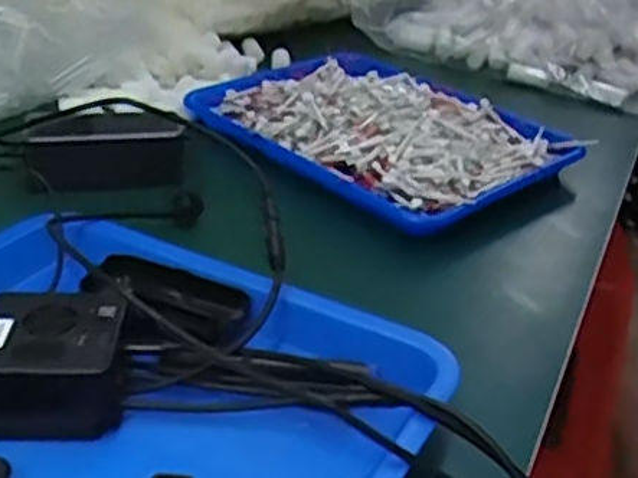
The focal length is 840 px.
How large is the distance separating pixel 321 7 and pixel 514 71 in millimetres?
258

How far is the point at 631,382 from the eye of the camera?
1.236 metres

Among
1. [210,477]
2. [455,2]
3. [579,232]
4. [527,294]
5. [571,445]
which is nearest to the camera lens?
[210,477]

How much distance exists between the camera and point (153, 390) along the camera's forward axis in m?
0.495

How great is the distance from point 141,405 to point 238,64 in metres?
0.496

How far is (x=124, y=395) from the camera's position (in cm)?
48.4

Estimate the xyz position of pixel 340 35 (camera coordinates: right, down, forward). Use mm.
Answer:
(28, -261, 1081)

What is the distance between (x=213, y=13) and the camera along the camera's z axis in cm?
96.7

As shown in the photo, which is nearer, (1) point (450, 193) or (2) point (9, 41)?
(1) point (450, 193)

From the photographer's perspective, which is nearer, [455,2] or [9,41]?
[9,41]

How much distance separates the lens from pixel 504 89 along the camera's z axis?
1.015m

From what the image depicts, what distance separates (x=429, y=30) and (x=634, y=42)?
246 millimetres

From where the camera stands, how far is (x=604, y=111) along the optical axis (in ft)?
3.070

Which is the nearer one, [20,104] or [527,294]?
[527,294]

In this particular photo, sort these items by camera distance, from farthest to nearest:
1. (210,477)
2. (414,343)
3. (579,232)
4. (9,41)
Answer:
1. (9,41)
2. (579,232)
3. (414,343)
4. (210,477)

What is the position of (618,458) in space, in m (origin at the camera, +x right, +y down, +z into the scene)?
(0.453, 0.332, 1.273)

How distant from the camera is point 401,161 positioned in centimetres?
71.8

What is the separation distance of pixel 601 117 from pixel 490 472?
1.988 feet

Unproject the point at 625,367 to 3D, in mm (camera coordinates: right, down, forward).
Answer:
(444, 187, 1218)

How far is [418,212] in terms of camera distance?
2.212 ft

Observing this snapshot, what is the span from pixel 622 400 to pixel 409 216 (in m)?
0.736

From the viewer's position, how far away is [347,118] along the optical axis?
0.778 meters

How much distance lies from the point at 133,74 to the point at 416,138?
32.4 cm
